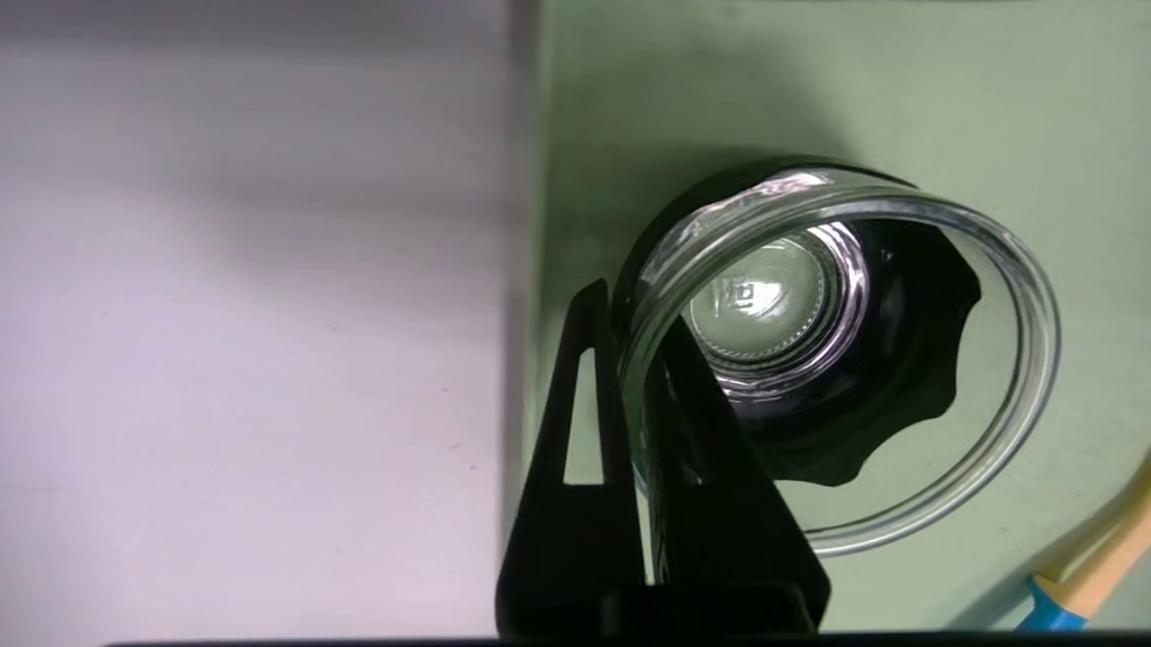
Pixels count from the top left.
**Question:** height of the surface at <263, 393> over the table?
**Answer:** 0.0cm

